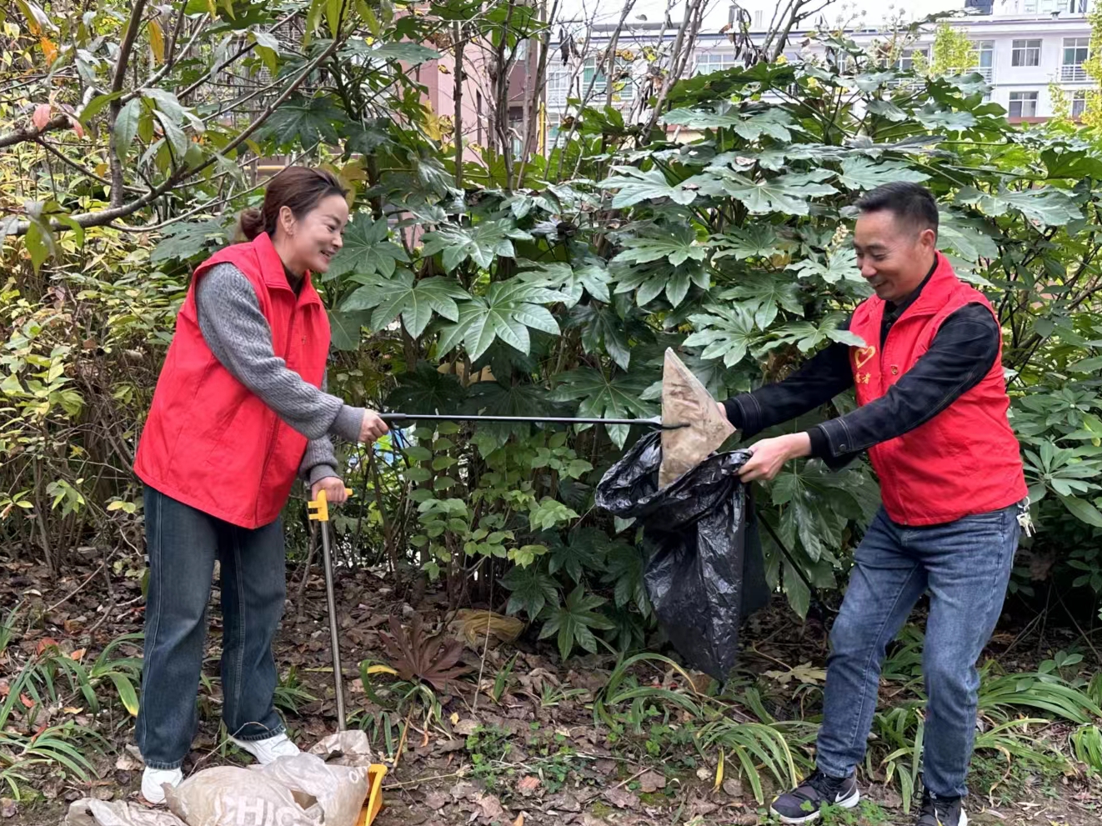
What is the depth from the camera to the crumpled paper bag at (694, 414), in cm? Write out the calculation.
Edges: (668, 348), (664, 488)
True size across the view ≈ 39.0 cm
Apparent size = √((668 - 664)² + (488 - 348)²) = 140 px
Focal length ≈ 980 px
Depth = focal length · true size / apparent size = 980 · 39.0 / 140 = 273.0 cm
